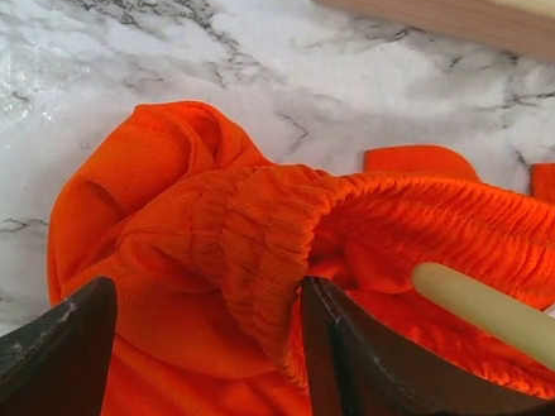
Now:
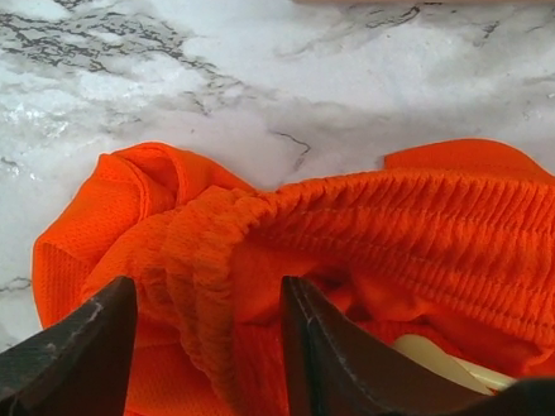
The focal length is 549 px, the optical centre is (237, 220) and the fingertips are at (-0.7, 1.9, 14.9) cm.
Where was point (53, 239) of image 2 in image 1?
[92, 178]
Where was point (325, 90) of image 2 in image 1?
[326, 85]
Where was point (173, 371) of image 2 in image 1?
[193, 318]
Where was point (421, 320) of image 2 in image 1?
[400, 293]
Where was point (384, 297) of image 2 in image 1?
[375, 272]
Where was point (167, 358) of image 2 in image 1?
[190, 306]
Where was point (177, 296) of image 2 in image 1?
[235, 250]
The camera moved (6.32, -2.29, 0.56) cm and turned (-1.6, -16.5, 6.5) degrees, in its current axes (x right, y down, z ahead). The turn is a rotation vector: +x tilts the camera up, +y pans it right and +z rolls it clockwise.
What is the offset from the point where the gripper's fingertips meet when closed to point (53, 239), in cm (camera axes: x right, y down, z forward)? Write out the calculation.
Same point in image 1: (92, 178)
Lens distortion: small
Without the rotation = (92, 178) rotated by (1.6, 16.5, -6.5) degrees = (248, 172)
Parallax in x = 248 - 53 = 195 px
Pixels from centre = 248 - 237 = 11 px
Depth = (focal length · move right - pixels from centre · move ahead) / parallax = (549 · 6.32 - 11 · 0.56) / 195 = (3469.68 - 6.16) / 195 = 3463.52 / 195 = 17.8 cm
Right of the camera = (x - centre x) · depth / focal length = (53 - 237) · 17.8 / 549 = -6.0 cm
Down from the camera = (y - centre y) · depth / focal length = (239 - 220) · 17.8 / 549 = 0.6 cm
From the fingertips = (right, down, depth) - fingertips = (-6.0, 0.6, 17.8) - (-0.7, 1.9, 14.9) = (-5.3, -1.3, 2.9) cm
Between the fingers? no
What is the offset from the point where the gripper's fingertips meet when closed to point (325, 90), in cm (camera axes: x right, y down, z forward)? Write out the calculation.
Same point in image 1: (326, 85)
Lens distortion: small
Without the rotation = (326, 85) rotated by (1.6, 16.5, -6.5) degrees = (483, 36)
Parallax in x = 483 - 325 = 158 px
Pixels from centre = 483 - 237 = 246 px
Depth = (focal length · move right - pixels from centre · move ahead) / parallax = (549 · 6.32 - 246 · 0.56) / 158 = (3469.68 - 137.76) / 158 = 3331.92 / 158 = 21.1 cm
Right of the camera = (x - centre x) · depth / focal length = (325 - 237) · 21.1 / 549 = 3.4 cm
Down from the camera = (y - centre y) · depth / focal length = (90 - 220) · 21.1 / 549 = -5.0 cm
From the fingertips = (right, down, depth) - fingertips = (3.4, -5.0, 21.1) - (-0.7, 1.9, 14.9) = (4.1, -6.9, 6.2) cm
Between the fingers? no
